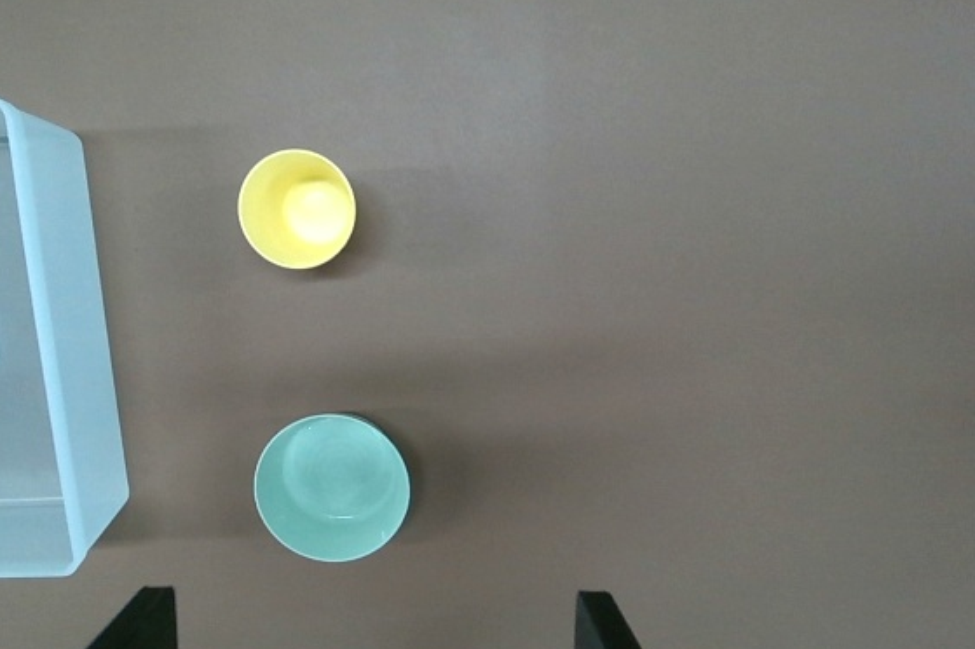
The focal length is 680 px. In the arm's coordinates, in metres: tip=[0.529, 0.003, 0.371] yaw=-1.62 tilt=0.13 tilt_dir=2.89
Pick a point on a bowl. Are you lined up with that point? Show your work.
Bowl: pixel (330, 477)
Going straight down, the gripper lands at: (421, 320)
Error right in the picture ≈ -0.080 m
Error up in the picture ≈ -0.133 m
Picture right, in the arm's axes = (cos(yaw), sin(yaw)) = (cos(-1.62), sin(-1.62)) = (-0.049, -0.999)
Picture up, in the arm's axes = (-sin(yaw), cos(yaw)) = (0.999, -0.049)
Move = error right × picture right + error up × picture up = -0.080 × (-0.049, -0.999) + (-0.133) × (0.999, -0.049) = (-0.129, 0.086) m
Target = tip + move = (0.529, 0.003) + (-0.129, 0.086) = (0.400, 0.089) m
Length of the move = √((-0.129)² + 0.086²) = 0.155 m
Lined up (within 0.02 m)? 0.155 ≥ 0.02, so no
